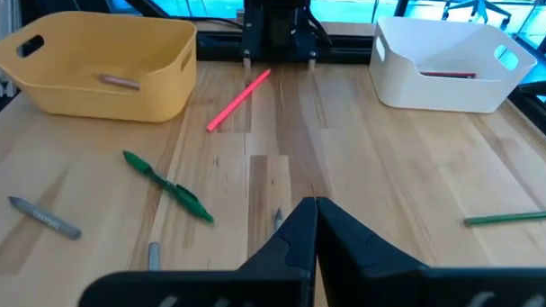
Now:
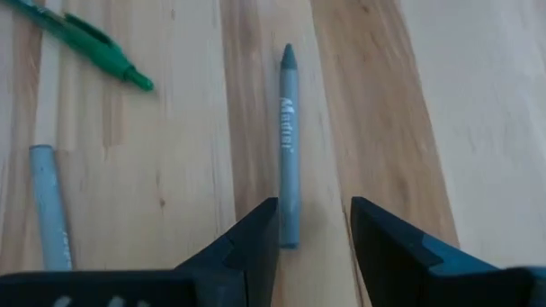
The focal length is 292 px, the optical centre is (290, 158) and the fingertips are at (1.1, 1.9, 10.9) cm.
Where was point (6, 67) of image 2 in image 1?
[141, 204]
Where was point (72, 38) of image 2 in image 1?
[178, 194]
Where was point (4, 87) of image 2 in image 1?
[139, 214]
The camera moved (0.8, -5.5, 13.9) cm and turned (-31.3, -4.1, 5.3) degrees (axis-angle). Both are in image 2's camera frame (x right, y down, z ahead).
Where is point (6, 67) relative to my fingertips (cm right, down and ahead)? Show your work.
Same point in image 1: (141, 204)
Lens distortion: small
Corrected for the turn = (141, 204) rotated by (31.3, 4.1, -5.3) degrees = (157, 53)
Shift in x = 157 − 6 = 151 px
Pixels from centre = 157 − 290 = -133 px
Depth = (focal length × move right − pixels from centre × move ahead) / shift = (292 × 0.8 − (-133) × 13.9) / 151 = (233.6 − (-1848.7)) / 151 = 2082.3 / 151 = 13.8 cm
Right of the camera ≈ -13.6 cm
Down from the camera ≈ -4.4 cm
Offset = (right, down, depth) − fingertips = (-13.6, -4.4, 13.8) − (1.1, 1.9, 10.9) = (-14.7, -6.3, 2.9) cm
Is that point where the fingertips would close? no
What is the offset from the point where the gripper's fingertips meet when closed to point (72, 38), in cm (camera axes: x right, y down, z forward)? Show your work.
Same point in image 1: (178, 194)
Lens distortion: small
Corrected for the turn = (178, 194) rotated by (31.3, 4.1, -5.3) degrees = (190, 38)
Shift in x = 190 − 72 = 118 px
Pixels from centre = 190 − 290 = -100 px
Depth = (focal length × move right − pixels from centre × move ahead) / shift = (292 × 0.8 − (-100) × 13.9) / 118 = (233.6 − (-1390)) / 118 = 1623.6 / 118 = 13.8 cm
Right of the camera ≈ -10.5 cm
Down from the camera ≈ -5.7 cm
Offset = (right, down, depth) − fingertips = (-10.5, -5.7, 13.8) − (1.1, 1.9, 10.9) = (-11.6, -7.6, 2.9) cm
Is that point where the fingertips would close? no
